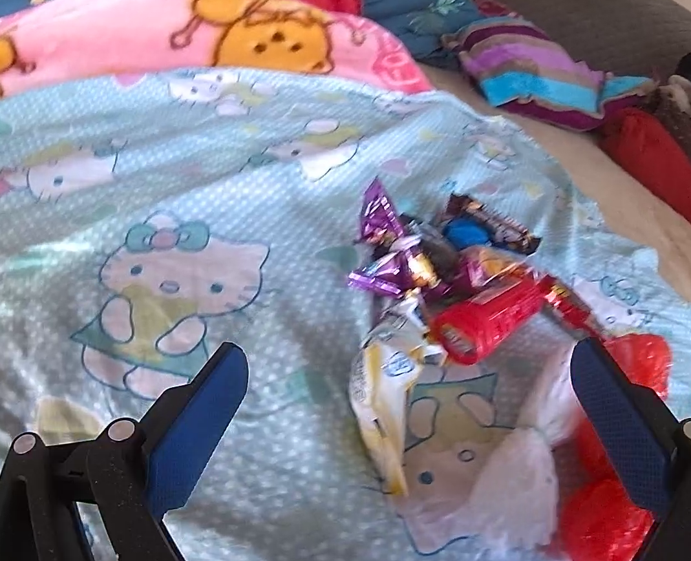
The z-distance from the camera to the red bag at (x=605, y=520) is 12.6 cm.
The depth of the yellow-white wrapper at (x=382, y=397) is 14.9 cm.
Point (x=485, y=314) is at a depth of 21.3 cm.
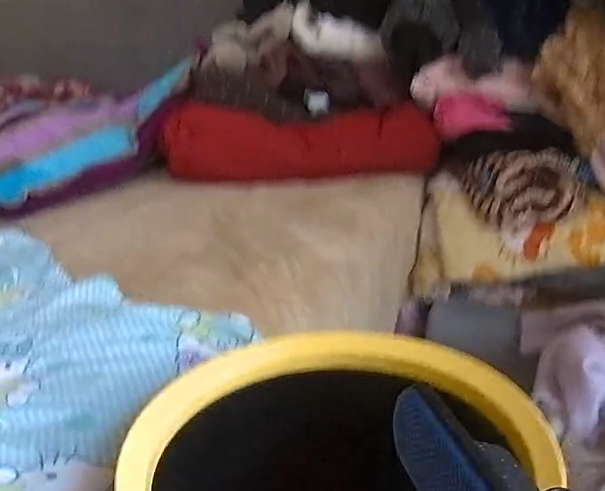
The z-distance from the camera to point (x=362, y=189) is 90.7 cm.
The depth of point (x=251, y=184) is 96.1 cm.
Point (x=167, y=309) is at a depth of 49.8 cm.
